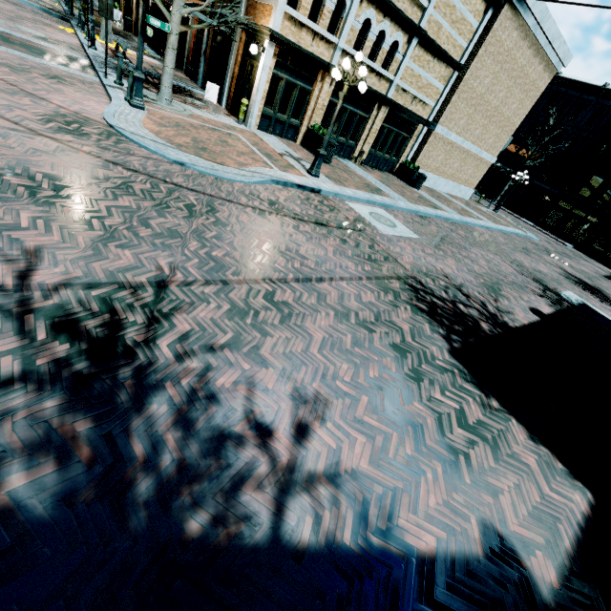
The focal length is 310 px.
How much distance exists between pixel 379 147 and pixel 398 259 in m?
13.0

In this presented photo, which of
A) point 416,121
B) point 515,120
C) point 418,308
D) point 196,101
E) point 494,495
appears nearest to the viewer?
point 494,495

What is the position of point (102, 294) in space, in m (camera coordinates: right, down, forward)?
(-2.28, -0.12, 3.43)

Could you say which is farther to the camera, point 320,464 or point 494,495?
point 494,495

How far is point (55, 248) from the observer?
3.70 meters

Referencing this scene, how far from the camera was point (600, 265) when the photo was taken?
91.4 feet

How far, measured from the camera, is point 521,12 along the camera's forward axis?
1642 cm

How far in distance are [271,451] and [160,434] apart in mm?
961

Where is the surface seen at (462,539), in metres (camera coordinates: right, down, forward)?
(1.46, 2.17, 2.83)

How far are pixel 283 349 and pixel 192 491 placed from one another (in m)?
1.84

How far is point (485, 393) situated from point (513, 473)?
1.30 meters

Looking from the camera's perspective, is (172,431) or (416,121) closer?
(172,431)

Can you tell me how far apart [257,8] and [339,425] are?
15959 mm

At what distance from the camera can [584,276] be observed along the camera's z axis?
18953mm

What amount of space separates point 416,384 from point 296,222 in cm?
463

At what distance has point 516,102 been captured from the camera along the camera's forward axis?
2134 cm

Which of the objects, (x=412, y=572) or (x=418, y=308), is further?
(x=418, y=308)

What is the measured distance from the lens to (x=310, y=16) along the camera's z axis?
38.9 ft

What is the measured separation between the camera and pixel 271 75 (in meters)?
12.6

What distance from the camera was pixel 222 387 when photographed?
311 centimetres

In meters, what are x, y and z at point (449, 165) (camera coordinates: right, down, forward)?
(10.44, -10.16, 22.19)

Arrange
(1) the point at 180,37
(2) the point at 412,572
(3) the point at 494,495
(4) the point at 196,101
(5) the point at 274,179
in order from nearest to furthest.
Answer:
(2) the point at 412,572 → (3) the point at 494,495 → (5) the point at 274,179 → (4) the point at 196,101 → (1) the point at 180,37

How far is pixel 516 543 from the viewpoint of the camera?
3018 millimetres
